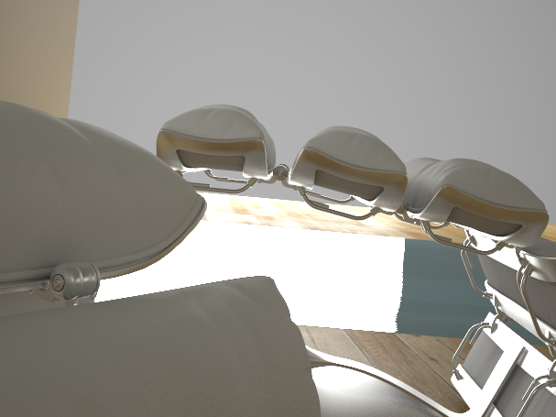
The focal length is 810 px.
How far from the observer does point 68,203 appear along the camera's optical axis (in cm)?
46

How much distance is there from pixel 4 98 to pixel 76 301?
6.62 m

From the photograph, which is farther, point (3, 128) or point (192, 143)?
point (192, 143)

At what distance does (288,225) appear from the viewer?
444 cm

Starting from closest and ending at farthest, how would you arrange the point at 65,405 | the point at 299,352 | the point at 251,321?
the point at 65,405, the point at 251,321, the point at 299,352

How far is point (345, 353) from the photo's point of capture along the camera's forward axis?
1.65 metres

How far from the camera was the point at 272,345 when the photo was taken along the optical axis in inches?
18.0

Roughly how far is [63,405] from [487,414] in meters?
0.97

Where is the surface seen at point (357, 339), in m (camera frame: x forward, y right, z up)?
(1.79, 0.17, -0.28)

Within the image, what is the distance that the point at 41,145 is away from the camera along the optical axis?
1.47 ft

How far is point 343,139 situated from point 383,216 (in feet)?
16.7

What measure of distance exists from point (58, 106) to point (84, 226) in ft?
21.3

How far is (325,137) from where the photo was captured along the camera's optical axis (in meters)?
0.93

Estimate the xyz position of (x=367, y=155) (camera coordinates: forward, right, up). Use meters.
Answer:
(0.92, 0.10, 0.06)

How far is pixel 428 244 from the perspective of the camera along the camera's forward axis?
13.6ft

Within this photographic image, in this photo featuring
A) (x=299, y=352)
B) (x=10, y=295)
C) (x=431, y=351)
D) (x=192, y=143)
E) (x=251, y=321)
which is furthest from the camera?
(x=431, y=351)

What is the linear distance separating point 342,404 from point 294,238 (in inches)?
105

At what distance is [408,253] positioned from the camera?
3.63m

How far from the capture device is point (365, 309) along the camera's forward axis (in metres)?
2.16

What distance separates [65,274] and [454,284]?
8.09 feet

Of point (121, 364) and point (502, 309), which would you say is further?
point (502, 309)

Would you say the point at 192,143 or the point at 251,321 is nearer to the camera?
the point at 251,321

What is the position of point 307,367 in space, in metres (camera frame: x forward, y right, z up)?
(0.49, 0.02, -0.09)
